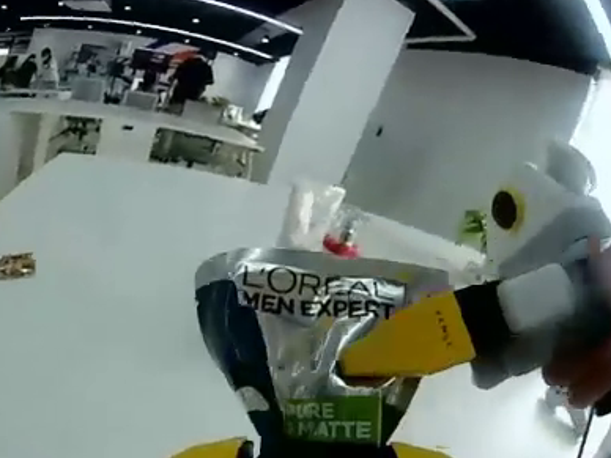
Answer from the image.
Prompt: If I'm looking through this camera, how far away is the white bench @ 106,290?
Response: 34.5 cm

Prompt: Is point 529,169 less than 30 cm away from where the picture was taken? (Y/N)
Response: Y

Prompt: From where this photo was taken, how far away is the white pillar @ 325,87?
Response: 260.8 cm

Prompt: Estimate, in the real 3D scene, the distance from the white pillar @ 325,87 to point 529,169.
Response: 270.6 cm

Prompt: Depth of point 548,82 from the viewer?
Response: 203.1 cm

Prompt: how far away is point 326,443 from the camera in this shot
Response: 9.1 cm

